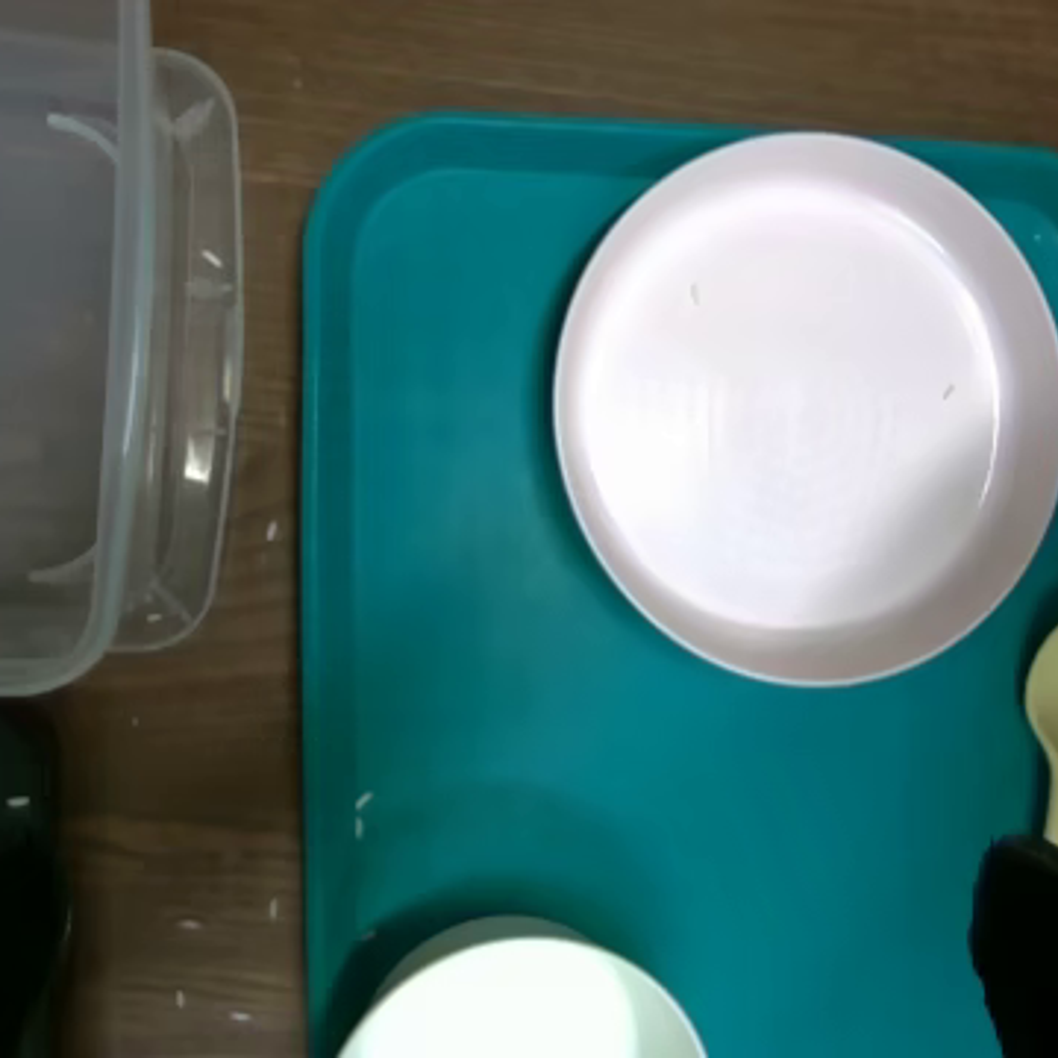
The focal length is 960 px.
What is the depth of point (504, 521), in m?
0.325
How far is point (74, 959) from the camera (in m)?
0.305
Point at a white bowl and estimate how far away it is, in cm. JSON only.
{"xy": [809, 386], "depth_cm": 33.9}
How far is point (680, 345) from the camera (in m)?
0.330
